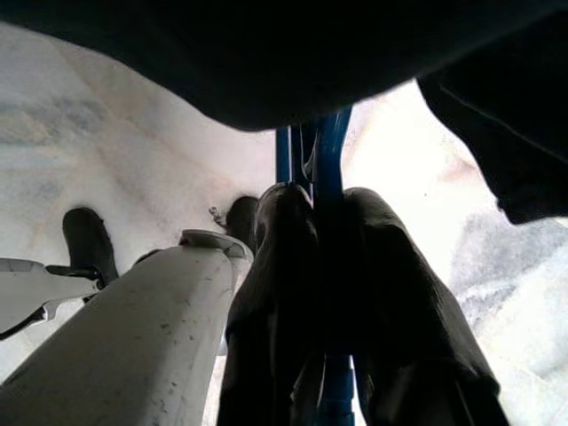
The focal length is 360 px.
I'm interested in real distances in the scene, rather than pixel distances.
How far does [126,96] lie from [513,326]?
80.4 centimetres

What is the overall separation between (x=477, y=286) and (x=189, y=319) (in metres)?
0.632

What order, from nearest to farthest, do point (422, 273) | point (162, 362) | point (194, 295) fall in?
point (422, 273) → point (162, 362) → point (194, 295)

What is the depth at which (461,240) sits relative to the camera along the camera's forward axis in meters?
0.641

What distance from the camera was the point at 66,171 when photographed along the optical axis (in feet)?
2.021

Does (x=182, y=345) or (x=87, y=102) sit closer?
(x=182, y=345)

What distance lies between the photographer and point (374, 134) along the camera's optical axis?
59.9 cm

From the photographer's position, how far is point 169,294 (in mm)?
180

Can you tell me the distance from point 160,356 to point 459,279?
2.080 feet

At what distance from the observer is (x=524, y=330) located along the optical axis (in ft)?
2.159

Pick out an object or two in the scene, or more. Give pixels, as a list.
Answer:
- blue hanger (327,169)

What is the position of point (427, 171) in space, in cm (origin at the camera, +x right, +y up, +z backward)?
(24.9, 6.2, -62.1)

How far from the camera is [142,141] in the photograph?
23.82 inches

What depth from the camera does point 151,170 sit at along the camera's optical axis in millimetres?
611

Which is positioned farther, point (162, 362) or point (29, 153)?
point (29, 153)

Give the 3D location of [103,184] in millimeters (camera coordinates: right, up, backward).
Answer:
(-314, 40, -616)

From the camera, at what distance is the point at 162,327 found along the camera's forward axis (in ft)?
0.504

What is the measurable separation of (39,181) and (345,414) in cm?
70.8
